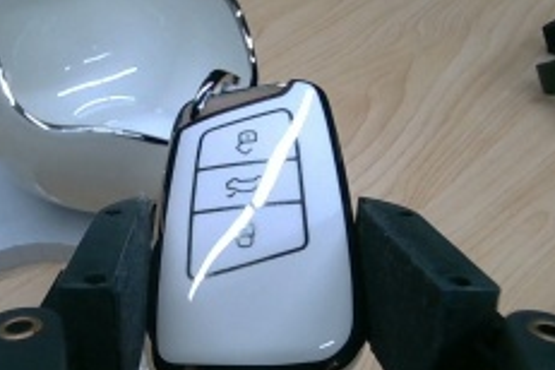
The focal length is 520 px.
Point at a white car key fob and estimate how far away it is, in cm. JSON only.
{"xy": [253, 323], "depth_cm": 9.4}
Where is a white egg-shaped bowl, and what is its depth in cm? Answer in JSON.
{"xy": [102, 27], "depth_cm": 27.1}
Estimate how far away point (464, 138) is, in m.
0.330
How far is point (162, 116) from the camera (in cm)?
26.4
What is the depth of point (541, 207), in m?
0.297
